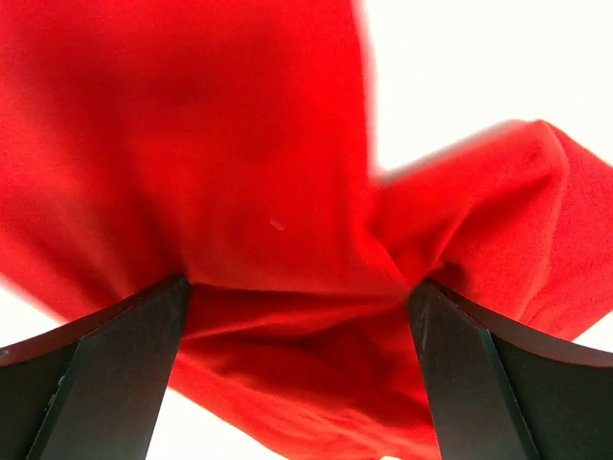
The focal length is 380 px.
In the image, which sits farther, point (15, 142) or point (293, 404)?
point (293, 404)

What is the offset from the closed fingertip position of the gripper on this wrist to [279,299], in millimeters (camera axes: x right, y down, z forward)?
(-6, 6, -4)

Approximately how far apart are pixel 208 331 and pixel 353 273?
0.197ft

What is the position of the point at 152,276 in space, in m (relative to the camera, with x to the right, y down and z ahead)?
(-0.059, 0.017, 0.143)

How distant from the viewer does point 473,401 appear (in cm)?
8.8

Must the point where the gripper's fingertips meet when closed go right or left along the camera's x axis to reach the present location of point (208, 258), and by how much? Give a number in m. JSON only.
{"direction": "left", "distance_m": 0.032}

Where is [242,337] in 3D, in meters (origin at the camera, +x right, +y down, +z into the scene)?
(-0.027, 0.042, 0.153)

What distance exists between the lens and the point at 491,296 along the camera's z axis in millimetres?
136

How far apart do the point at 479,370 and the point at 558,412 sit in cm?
2.7

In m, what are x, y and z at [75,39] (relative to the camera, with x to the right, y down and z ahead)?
(-0.065, -0.054, 0.104)

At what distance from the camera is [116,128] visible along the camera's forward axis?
0.387ft

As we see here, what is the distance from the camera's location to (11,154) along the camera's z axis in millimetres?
117

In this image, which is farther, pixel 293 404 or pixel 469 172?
pixel 293 404

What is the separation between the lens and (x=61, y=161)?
12.0 centimetres

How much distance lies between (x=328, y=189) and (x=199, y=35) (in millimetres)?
58

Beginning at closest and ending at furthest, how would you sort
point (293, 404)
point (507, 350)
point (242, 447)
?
point (507, 350) → point (293, 404) → point (242, 447)

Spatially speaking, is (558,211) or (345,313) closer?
(558,211)

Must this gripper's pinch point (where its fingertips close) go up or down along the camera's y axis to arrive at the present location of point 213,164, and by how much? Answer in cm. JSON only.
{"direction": "up", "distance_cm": 4.1}

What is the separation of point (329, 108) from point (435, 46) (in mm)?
34

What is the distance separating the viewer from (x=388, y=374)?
15.9cm

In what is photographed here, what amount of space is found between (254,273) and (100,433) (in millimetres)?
68

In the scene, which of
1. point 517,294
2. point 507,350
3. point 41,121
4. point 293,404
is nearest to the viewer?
point 507,350

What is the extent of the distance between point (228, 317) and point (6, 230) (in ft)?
0.269

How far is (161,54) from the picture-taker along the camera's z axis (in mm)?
108

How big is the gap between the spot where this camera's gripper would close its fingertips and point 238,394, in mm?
58

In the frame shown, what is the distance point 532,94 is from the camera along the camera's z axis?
110 millimetres

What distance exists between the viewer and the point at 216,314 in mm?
146
